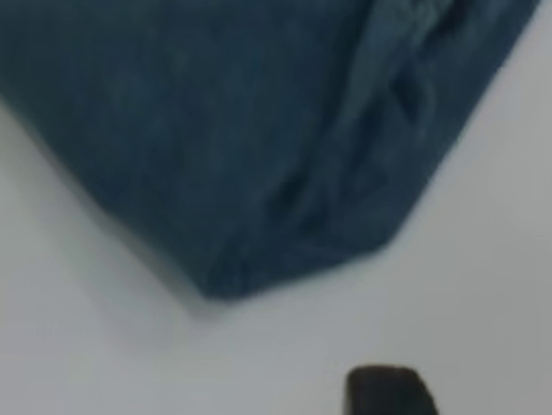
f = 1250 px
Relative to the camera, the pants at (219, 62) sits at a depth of 56.7 cm.
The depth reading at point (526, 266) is 60.9 cm.
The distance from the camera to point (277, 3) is 57.7 cm.
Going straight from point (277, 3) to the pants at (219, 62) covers 4.0 cm.
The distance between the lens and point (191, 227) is 54.1 cm.
